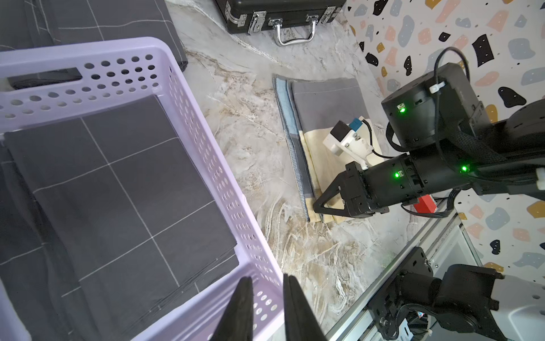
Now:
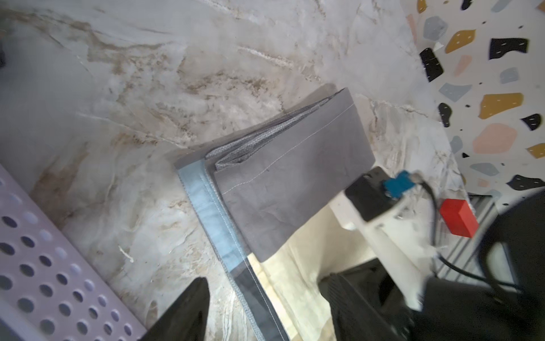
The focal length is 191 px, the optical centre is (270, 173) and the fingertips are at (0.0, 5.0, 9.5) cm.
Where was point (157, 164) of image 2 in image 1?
[238, 126]
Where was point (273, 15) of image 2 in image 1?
[298, 66]
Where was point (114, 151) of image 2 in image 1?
[220, 115]
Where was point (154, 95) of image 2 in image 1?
[240, 93]
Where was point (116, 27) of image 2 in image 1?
[227, 62]
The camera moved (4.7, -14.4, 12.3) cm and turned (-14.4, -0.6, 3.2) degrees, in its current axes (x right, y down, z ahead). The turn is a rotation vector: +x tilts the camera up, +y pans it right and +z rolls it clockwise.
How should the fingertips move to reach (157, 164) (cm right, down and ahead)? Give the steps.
In image 1: (238, 126)
Lens distortion: small
Corrected for the turn = (238, 126) rotated by (14.4, 0.6, -3.2) degrees = (233, 73)
Disparity in y = 73 - 164 = -91 px
Pixels from centre = 73 - 173 = -100 px
Depth = (focal length * move down - pixels from centre * move ahead) / disparity = (191 * (-14.4) - (-100) * 12.3) / (-91) = (-2750.4 - (-1230)) / (-91) = -1520.4 / (-91) = 16.7 cm
Right of the camera = (x - centre x) * depth / focal length = (157 - 270) * 16.7 / 191 = -9.9 cm
Down from the camera = (y - centre y) * depth / focal length = (164 - 173) * 16.7 / 191 = -0.8 cm
From the fingertips = (right, down, depth) - fingertips = (-9.9, -0.8, 16.7) - (0.0, 5.0, 9.5) = (-9.9, -5.8, 7.2) cm
Would closing now pinch that exact spot? no
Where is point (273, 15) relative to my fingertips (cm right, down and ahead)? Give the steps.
In image 1: (298, 66)
Lens distortion: small, but non-square pixels can throw off triangulation
Estimated depth: about 22.1 cm
Right of the camera: about 0.4 cm
Down from the camera: about -17.1 cm
From the fingertips = (right, down, depth) - fingertips = (0.4, -17.1, 22.1) - (0.0, 5.0, 9.5) = (0.4, -22.1, 12.6) cm
Would closing now pinch that exact spot? no
